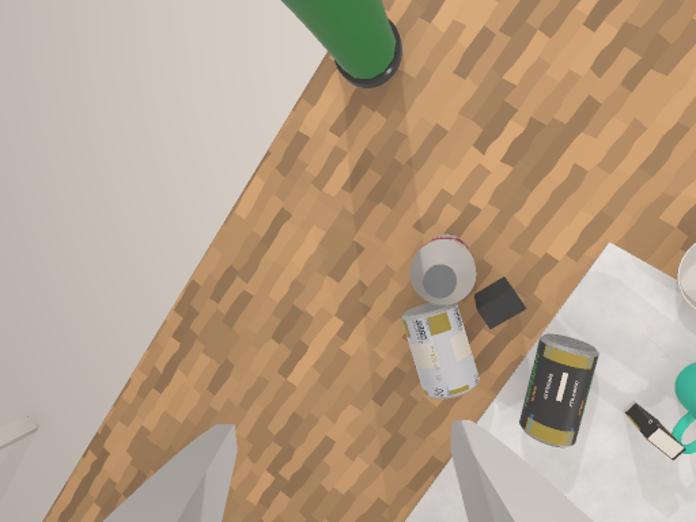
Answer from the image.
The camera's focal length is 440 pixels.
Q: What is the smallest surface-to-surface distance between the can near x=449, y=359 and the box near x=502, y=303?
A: 2.3 centimetres
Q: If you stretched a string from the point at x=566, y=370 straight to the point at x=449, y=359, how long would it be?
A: 13.2 centimetres
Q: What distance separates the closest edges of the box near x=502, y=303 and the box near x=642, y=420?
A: 19.3 centimetres
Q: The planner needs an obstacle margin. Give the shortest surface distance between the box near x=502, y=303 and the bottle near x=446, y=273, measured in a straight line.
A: 2.5 centimetres
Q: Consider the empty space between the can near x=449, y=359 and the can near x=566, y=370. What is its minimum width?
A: 5.9 centimetres
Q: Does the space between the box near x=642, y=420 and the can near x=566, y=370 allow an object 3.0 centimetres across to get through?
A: yes
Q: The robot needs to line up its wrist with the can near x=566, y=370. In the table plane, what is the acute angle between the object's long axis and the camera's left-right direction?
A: 80 degrees
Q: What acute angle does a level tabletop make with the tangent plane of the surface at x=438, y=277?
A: 0 degrees
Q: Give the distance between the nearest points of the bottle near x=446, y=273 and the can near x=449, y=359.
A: 1.6 centimetres
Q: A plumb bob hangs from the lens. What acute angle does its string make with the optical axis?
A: 16 degrees
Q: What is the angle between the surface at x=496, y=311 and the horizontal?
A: 0 degrees
